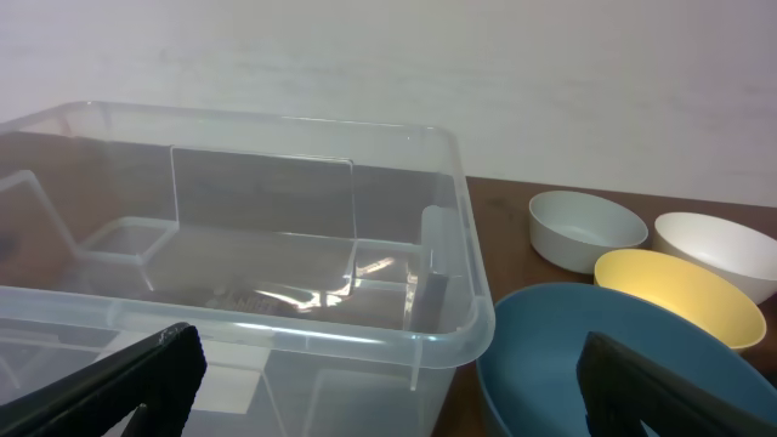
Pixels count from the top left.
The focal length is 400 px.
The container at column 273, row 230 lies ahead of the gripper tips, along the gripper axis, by 0.333m.
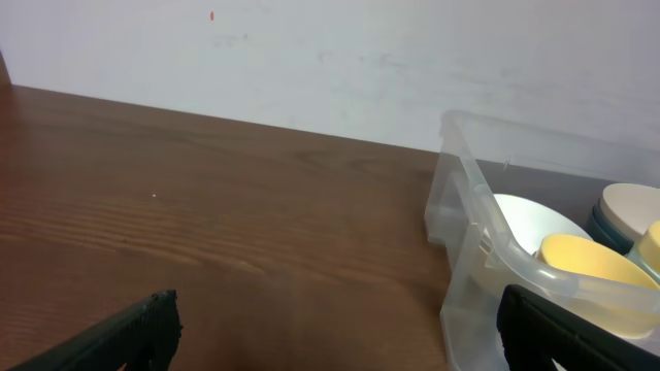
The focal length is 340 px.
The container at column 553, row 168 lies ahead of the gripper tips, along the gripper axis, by 0.314m.
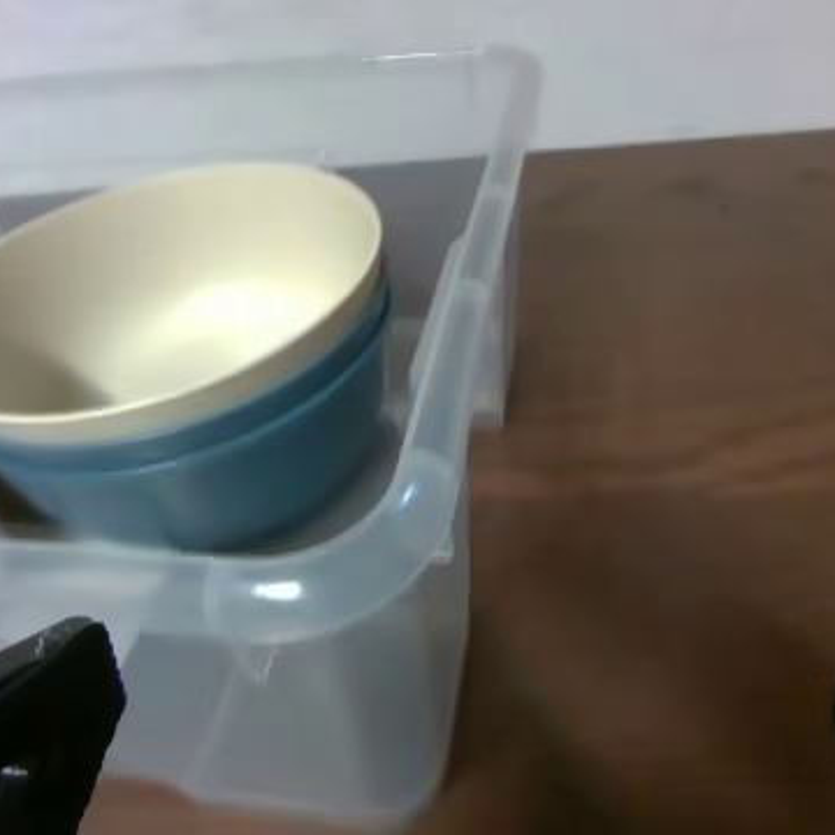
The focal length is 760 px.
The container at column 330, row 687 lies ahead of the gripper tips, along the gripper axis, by 0.048m.
